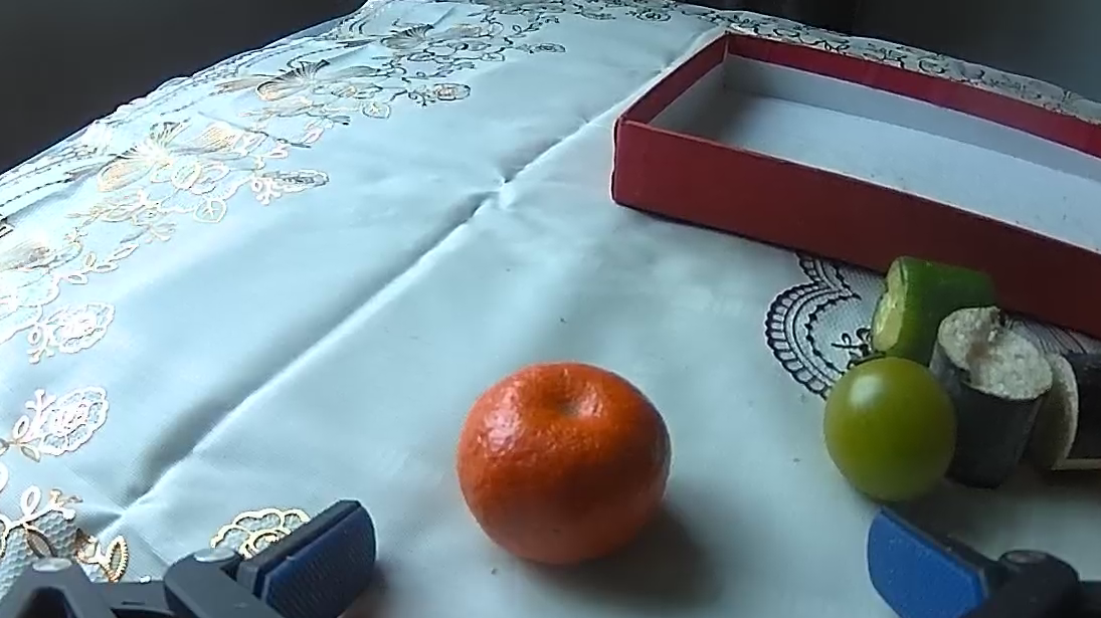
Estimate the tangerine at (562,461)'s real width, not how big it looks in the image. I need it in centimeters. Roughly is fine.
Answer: The tangerine at (562,461) has a width of 4 cm.
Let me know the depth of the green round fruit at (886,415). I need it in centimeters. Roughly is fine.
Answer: The green round fruit at (886,415) appears at a camera distance of 16 cm.
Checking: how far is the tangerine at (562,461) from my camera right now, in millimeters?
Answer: Along the camera's viewing axis, the tangerine at (562,461) is 143 mm out.
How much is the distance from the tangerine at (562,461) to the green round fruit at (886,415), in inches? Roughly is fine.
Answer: Straight-line distance, the tangerine at (562,461) to the green round fruit at (886,415): 3 in.
